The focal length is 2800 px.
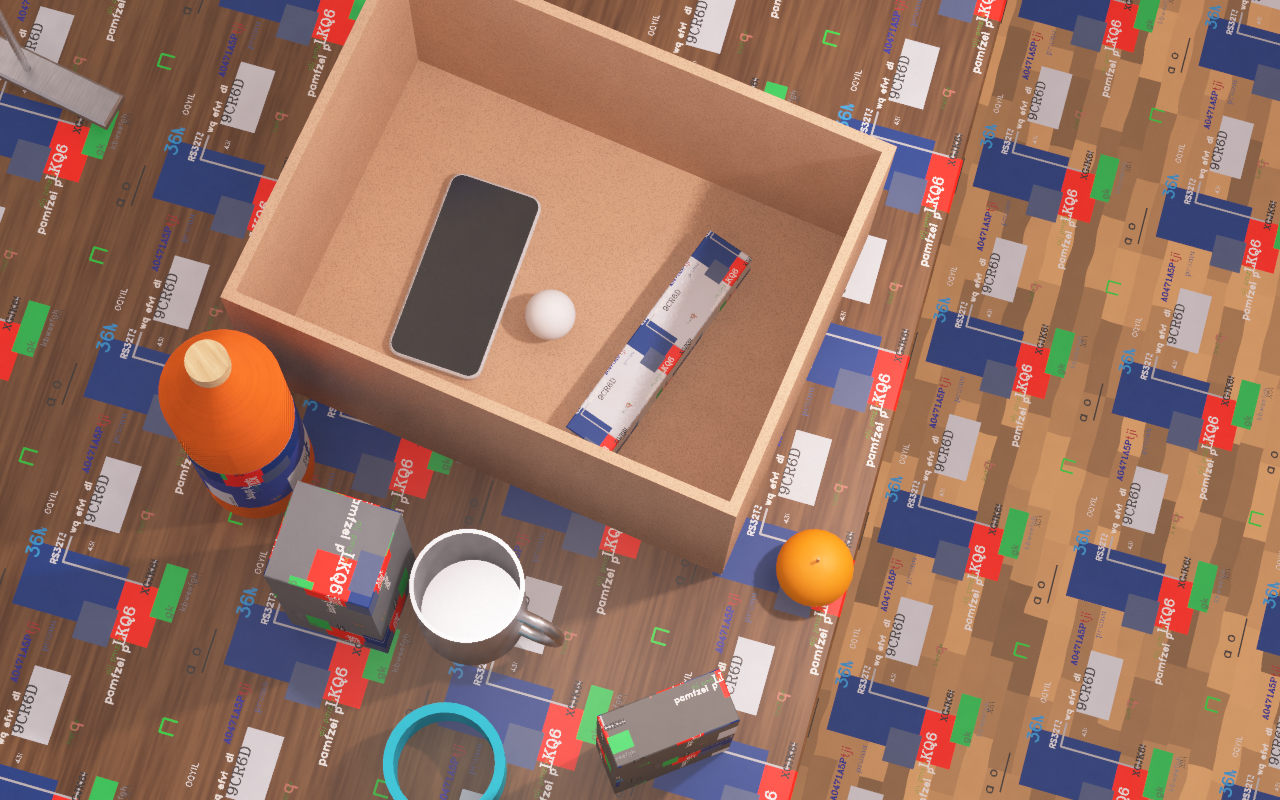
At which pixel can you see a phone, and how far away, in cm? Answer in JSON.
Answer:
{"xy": [465, 276], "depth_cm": 222.3}

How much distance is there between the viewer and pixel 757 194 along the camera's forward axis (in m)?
2.24

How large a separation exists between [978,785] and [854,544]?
0.76 m

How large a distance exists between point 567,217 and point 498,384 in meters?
0.15

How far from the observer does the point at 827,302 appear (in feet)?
6.58

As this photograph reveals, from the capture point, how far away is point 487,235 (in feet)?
7.32

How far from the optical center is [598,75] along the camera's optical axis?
213.3 centimetres

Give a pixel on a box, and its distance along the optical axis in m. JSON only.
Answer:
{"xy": [661, 344], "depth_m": 2.185}

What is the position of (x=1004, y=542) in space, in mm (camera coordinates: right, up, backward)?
(381, -149, -2929)

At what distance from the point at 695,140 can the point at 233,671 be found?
54.4 centimetres

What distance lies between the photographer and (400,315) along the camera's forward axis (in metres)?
2.21

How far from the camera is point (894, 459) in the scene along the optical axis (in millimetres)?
2948

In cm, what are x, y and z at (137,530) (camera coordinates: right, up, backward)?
(-39.1, -10.2, -217.9)

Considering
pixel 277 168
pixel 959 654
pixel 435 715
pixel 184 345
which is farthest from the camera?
pixel 959 654

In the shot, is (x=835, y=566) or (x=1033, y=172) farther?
(x=1033, y=172)

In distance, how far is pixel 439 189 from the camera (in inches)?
88.54

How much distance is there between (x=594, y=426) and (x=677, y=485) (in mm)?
210

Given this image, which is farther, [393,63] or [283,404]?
[393,63]

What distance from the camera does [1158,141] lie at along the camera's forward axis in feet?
9.98
